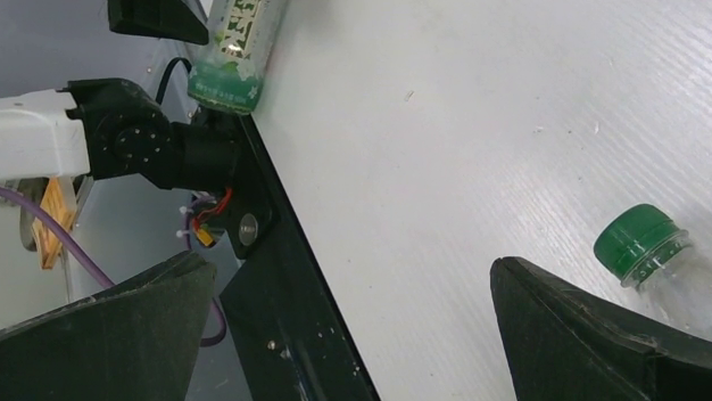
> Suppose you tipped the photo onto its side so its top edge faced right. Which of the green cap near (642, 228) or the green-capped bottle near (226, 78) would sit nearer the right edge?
the green-capped bottle
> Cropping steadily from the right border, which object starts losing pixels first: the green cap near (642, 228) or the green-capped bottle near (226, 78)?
the green cap
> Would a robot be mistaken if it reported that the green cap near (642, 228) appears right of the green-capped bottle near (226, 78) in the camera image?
no
